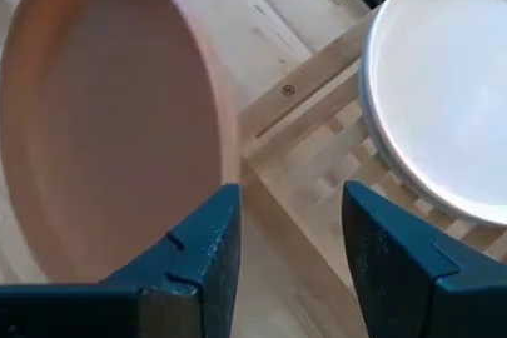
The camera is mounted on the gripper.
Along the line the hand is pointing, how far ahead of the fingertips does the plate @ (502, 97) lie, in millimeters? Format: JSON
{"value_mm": 170}
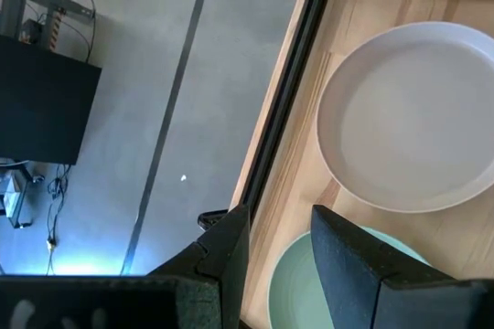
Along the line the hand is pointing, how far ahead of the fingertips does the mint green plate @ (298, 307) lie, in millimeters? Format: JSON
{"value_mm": 179}
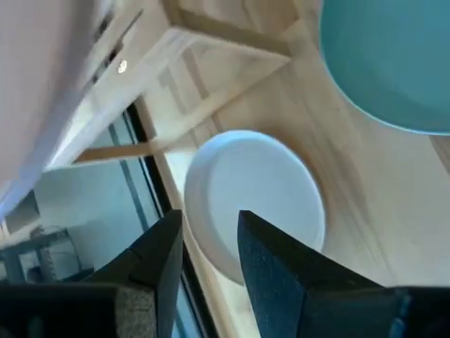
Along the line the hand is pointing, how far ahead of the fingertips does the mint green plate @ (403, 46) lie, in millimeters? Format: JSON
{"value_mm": 158}
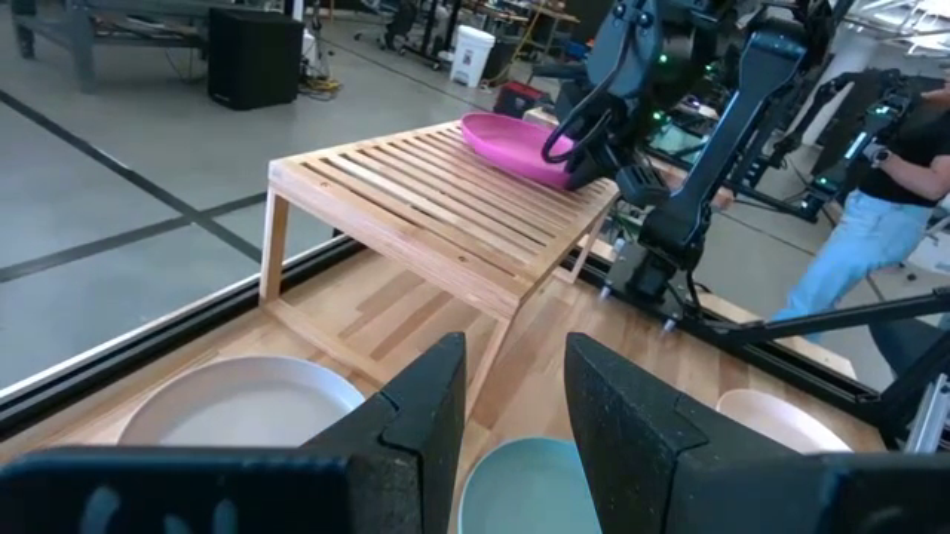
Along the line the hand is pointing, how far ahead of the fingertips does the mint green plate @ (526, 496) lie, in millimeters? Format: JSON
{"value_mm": 224}
